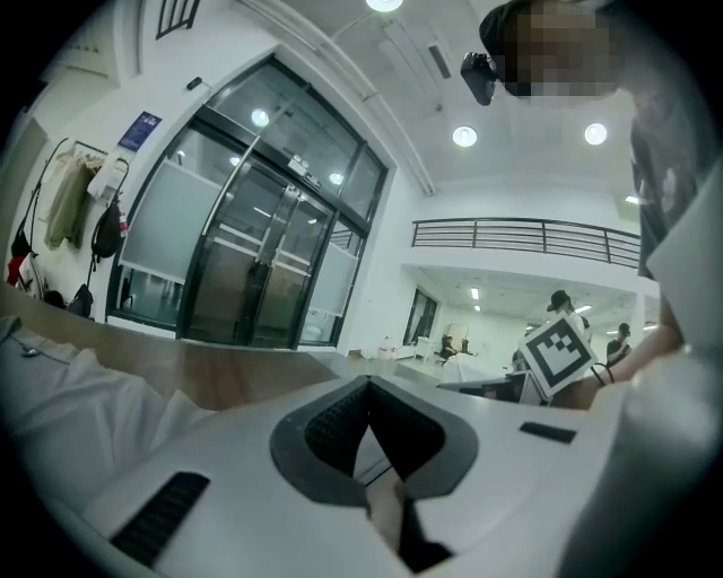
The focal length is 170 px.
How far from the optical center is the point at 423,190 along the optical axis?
13.806 ft

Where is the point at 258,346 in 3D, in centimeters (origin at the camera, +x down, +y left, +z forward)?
(76.8, 149.8, 212.9)

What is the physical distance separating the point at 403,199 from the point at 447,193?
4.301 ft

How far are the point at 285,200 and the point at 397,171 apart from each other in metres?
2.753

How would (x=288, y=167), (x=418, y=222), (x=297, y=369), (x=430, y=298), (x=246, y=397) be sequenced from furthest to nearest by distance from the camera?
(x=430, y=298) > (x=418, y=222) > (x=288, y=167) > (x=297, y=369) > (x=246, y=397)

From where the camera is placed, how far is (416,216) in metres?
4.264

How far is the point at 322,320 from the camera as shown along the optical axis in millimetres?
3010

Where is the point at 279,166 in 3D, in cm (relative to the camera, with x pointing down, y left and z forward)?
(-170.2, 115.4, 188.3)

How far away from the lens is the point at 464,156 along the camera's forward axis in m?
3.016

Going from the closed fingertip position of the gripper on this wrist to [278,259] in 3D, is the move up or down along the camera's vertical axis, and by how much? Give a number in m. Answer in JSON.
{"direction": "up", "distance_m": 0.505}

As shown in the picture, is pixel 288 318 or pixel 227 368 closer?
pixel 227 368

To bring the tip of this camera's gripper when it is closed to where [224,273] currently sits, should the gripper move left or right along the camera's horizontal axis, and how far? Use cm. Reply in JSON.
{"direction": "left", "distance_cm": 169.1}

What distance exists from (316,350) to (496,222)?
14.652 feet

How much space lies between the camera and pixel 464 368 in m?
1.135

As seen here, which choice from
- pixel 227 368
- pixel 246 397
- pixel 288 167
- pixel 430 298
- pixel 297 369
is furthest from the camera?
pixel 430 298

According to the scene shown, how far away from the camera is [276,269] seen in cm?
220.6

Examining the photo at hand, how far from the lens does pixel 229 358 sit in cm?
33.0

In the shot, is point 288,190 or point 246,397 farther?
point 288,190

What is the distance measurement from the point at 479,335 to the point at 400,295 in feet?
12.852

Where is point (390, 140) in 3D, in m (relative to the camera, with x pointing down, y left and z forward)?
(-3.286, -0.554, 2.991)

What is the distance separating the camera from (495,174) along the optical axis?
121.79 inches

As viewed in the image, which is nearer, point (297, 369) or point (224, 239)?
point (297, 369)

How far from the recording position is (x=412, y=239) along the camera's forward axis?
4.163 metres

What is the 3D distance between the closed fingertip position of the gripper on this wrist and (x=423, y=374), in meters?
3.900

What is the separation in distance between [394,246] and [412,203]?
4.733 feet

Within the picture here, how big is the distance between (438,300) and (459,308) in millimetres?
893

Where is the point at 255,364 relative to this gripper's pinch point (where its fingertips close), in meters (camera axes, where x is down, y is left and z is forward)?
(0.125, 0.275, 0.252)
